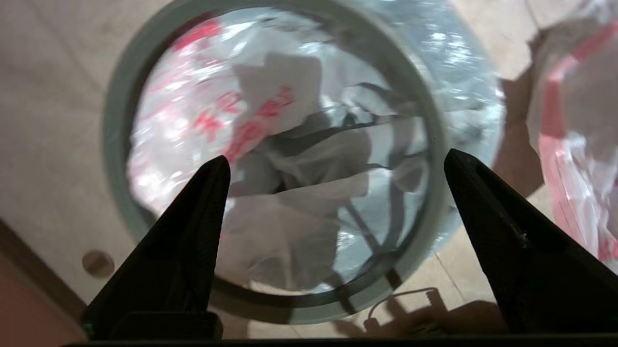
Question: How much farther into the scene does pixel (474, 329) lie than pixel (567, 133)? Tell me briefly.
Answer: Something like 8.0 inches.

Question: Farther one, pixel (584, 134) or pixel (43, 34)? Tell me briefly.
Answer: My answer is pixel (43, 34).

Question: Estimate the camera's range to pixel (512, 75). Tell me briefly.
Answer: Roughly 17.3 inches.

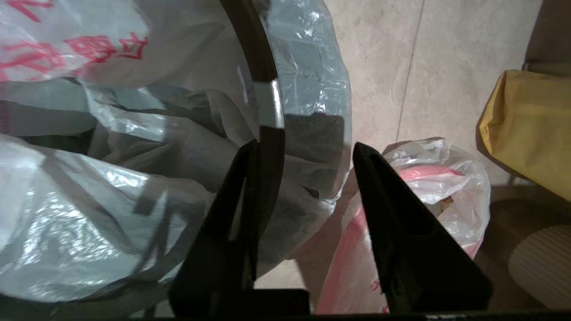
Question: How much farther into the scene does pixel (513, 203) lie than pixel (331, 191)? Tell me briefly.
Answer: Something like 16.2 inches.

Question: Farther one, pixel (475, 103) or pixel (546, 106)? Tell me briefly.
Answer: My answer is pixel (475, 103).

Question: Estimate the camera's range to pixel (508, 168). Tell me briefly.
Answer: Roughly 22.5 inches.

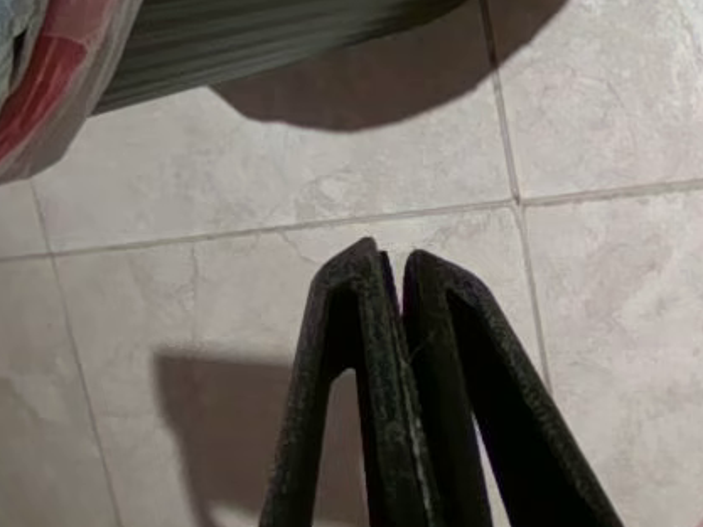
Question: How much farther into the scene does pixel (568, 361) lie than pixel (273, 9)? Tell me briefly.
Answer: Something like 5.1 inches.

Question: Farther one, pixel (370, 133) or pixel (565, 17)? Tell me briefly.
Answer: My answer is pixel (370, 133).

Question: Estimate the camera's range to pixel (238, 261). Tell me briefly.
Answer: Roughly 21.4 inches.

